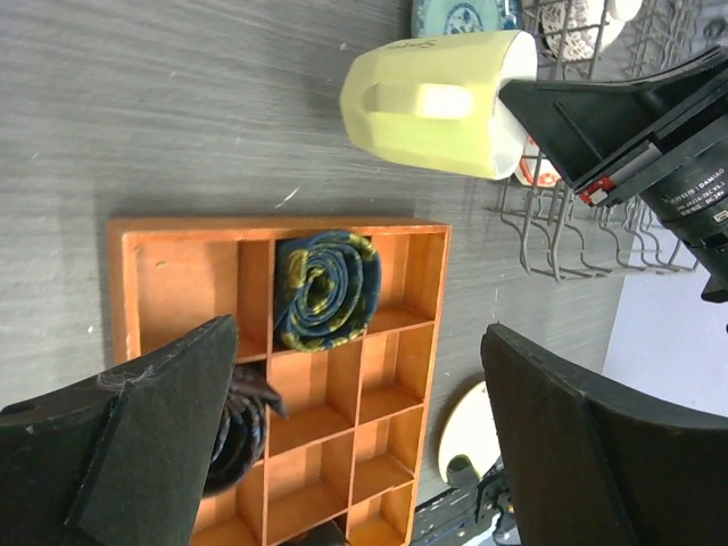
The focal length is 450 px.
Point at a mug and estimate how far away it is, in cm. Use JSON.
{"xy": [421, 102], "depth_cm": 21.9}
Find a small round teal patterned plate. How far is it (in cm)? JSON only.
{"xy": [456, 22], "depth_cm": 39.7}
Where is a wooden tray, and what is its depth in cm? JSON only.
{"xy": [342, 461], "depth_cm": 39.8}
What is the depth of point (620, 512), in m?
0.071
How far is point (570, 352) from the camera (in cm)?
72.1
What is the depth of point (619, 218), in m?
0.693
